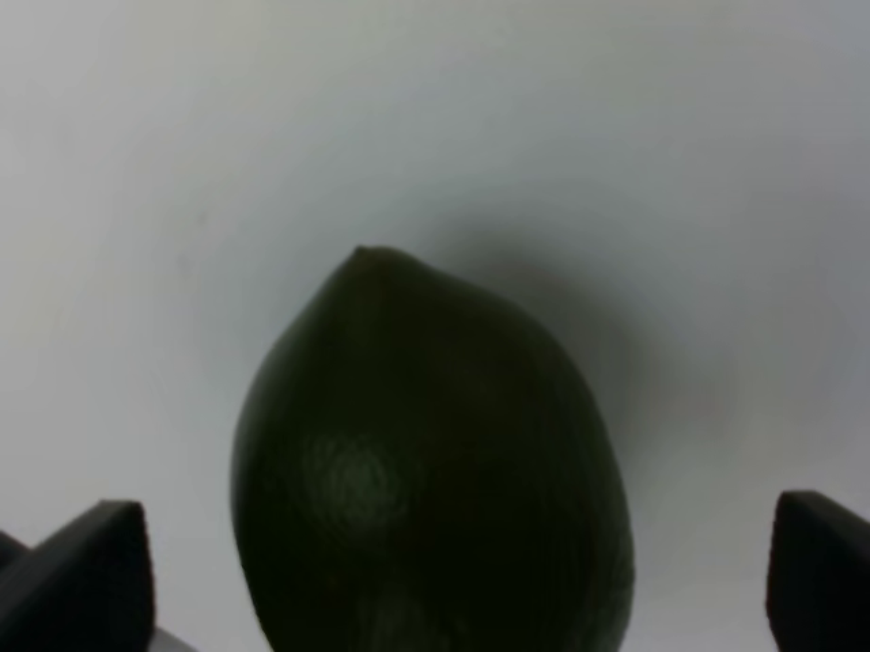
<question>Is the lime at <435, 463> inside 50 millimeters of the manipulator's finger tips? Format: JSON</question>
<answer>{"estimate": true}</answer>
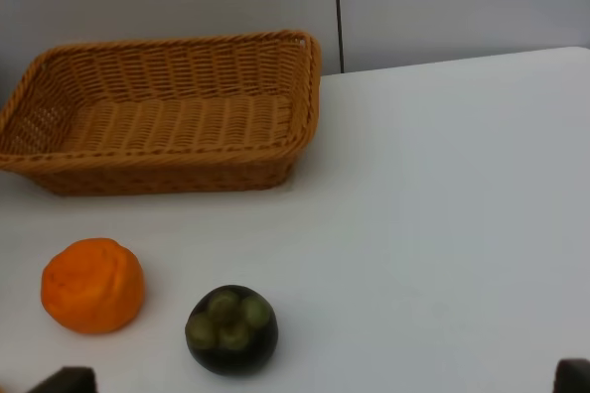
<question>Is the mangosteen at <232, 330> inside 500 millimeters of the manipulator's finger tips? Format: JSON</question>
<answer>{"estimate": true}</answer>
